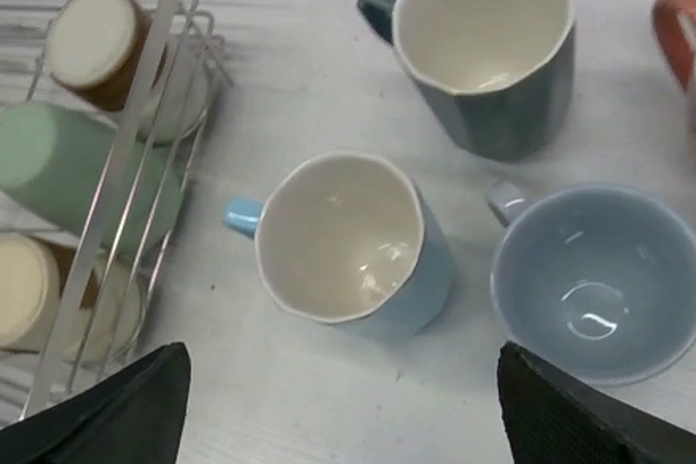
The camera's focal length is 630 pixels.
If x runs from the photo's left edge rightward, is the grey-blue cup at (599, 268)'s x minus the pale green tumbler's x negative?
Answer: no
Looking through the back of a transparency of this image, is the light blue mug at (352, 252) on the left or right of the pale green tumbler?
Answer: left
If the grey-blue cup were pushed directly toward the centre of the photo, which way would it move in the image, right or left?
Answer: left
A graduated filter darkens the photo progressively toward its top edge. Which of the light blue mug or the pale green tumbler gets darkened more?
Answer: the pale green tumbler
